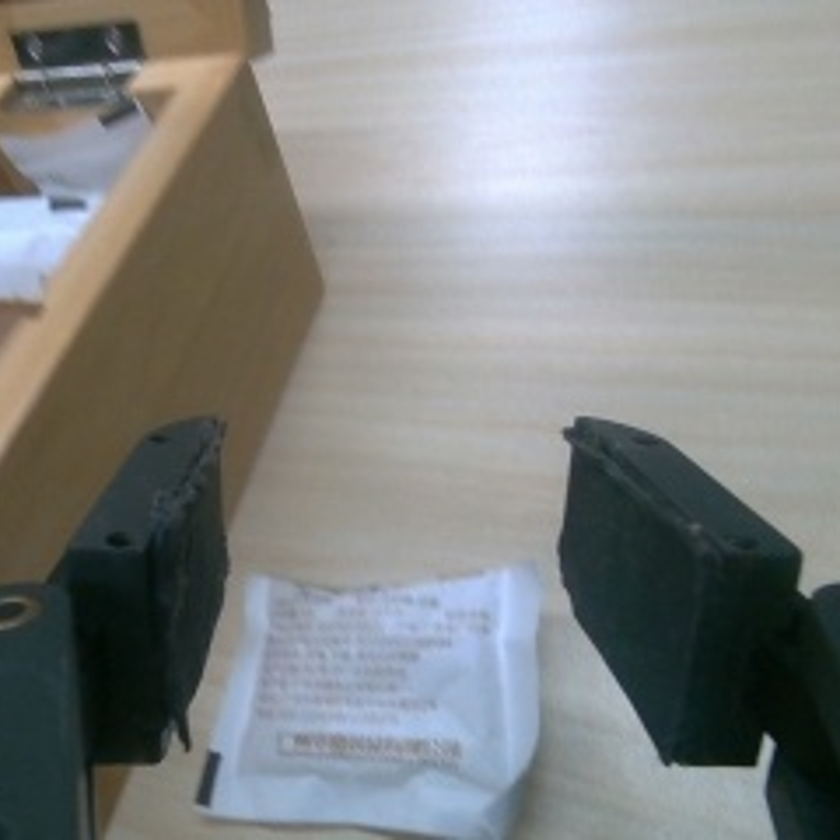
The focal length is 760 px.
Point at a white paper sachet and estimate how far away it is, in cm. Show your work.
Pixel: (379, 712)
Endpoints: (224, 696), (536, 704)
Size in the image = sqrt((536 - 224)**2 + (704 - 696)**2) = 312 px
Real size ~ 6.4 cm
Depth = focal length * real size / size in the image = 760 * 6.4 / 312 = 15.6 cm
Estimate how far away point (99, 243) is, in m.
0.141
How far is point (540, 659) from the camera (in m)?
0.154
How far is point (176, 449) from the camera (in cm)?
9.2
